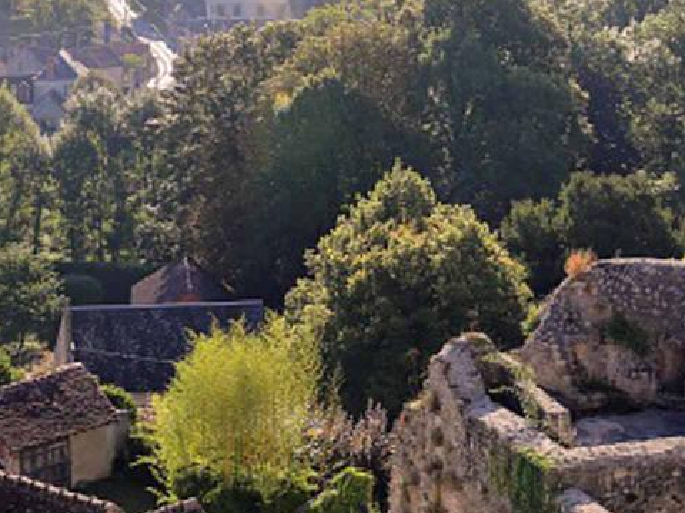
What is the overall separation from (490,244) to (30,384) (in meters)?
9.85

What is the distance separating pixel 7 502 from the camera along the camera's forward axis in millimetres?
19504

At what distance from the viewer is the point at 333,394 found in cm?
3463

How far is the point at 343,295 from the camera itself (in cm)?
3597

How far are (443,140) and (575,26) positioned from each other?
1473cm

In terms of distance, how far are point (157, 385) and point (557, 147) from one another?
14.7 meters

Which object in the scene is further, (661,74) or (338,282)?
(661,74)

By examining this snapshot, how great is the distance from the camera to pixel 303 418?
32316mm

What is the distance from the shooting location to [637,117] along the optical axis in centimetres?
5806

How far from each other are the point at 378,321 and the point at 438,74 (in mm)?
18560

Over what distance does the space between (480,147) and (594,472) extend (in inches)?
1153

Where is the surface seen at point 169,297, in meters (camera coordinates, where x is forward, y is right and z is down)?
(52.76, -5.10, 1.19)

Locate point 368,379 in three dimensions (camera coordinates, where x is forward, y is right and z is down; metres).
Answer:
(35.14, 0.51, 2.41)

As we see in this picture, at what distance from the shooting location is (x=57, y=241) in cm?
7027

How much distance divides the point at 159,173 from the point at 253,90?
26.0ft

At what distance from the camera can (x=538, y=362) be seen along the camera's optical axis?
28.6m

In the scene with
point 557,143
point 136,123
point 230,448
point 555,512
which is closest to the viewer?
point 555,512

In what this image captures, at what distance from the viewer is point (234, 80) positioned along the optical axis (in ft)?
187

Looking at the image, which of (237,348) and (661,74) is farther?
(661,74)

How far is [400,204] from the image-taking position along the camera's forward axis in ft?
137

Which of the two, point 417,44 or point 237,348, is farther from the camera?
point 417,44

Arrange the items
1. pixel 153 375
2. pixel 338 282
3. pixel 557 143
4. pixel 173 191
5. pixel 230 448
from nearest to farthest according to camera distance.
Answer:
pixel 230 448
pixel 338 282
pixel 153 375
pixel 557 143
pixel 173 191

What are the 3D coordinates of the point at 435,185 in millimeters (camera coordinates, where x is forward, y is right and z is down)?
(50653, 2607, -1965)
